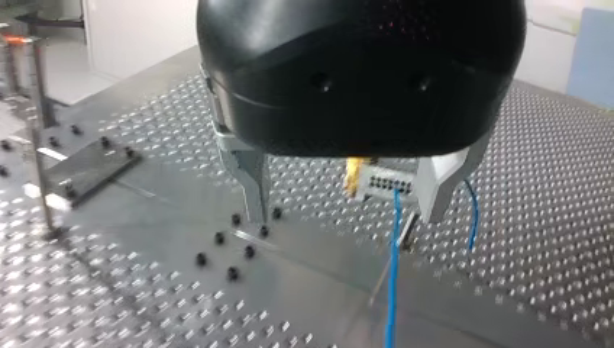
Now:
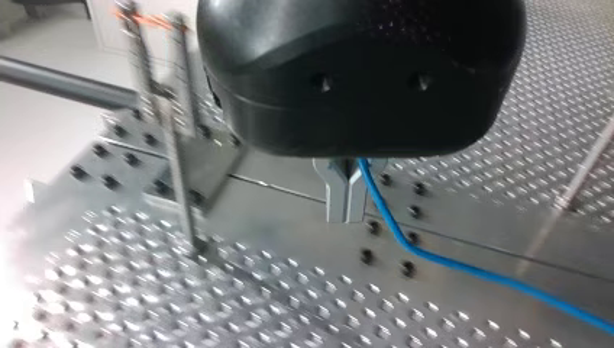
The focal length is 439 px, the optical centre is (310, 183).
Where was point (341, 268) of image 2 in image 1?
[175, 265]
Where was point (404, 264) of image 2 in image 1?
[233, 270]
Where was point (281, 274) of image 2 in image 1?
[117, 263]
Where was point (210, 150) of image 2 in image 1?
[102, 157]
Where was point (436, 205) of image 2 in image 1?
[286, 228]
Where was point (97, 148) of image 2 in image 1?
[3, 144]
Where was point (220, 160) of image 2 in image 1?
[108, 167]
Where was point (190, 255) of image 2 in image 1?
[45, 237]
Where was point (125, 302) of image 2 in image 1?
out of view
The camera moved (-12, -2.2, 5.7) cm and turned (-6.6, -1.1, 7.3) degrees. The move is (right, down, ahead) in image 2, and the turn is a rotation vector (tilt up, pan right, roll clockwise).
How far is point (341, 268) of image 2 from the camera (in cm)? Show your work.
Same point in image 1: (175, 265)
Lens distortion: small
With the camera's turn undone = (175, 265) rotated by (6.6, 1.1, -7.3) degrees = (194, 229)
Shift in x = 194 - 341 = -147 px
Pixels from centre = 194 - 310 = -116 px
Depth = (focal length * move right - pixels from centre * move ahead) / shift = (439 * (-12) - (-116) * 5.7) / (-147) = (-5268 - (-661.2)) / (-147) = -4606.8 / (-147) = 31.3 cm
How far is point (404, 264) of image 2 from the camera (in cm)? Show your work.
Same point in image 1: (233, 270)
Lens distortion: small
With the camera's turn undone = (233, 270) rotated by (6.6, 1.1, -7.3) degrees = (251, 227)
Shift in x = 251 - 404 = -153 px
Pixels from centre = 251 - 310 = -59 px
Depth = (focal length * move right - pixels from centre * move ahead) / shift = (439 * (-12) - (-59) * 5.7) / (-153) = (-5268 - (-336.3)) / (-153) = -4931.7 / (-153) = 32.2 cm
